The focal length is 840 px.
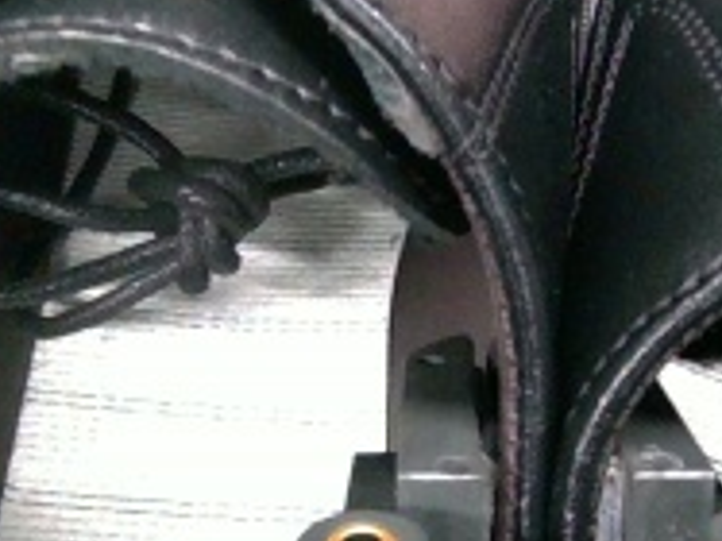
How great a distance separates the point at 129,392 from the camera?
20.9 centimetres

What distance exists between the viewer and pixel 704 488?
0.247 feet

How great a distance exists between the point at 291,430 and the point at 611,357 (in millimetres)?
138

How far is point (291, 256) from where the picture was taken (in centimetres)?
21.0

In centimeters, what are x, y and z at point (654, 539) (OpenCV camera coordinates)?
(2.8, 2.5, 7.6)

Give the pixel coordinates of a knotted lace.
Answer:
(194, 210)

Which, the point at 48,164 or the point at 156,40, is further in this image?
the point at 48,164

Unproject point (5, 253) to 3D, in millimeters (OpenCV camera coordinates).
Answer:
(-78, -3, 197)

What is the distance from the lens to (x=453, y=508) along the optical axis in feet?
0.256

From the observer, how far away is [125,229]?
0.195 m

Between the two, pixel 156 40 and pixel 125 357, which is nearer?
pixel 156 40

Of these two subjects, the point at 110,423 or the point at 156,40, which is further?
the point at 110,423

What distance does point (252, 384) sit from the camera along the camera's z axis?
206 mm

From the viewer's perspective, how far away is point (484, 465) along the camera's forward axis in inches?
3.13

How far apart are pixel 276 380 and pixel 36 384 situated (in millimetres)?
57

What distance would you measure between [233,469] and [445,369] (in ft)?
0.370

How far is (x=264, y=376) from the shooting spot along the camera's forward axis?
8.12 inches

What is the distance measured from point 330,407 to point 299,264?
0.117ft
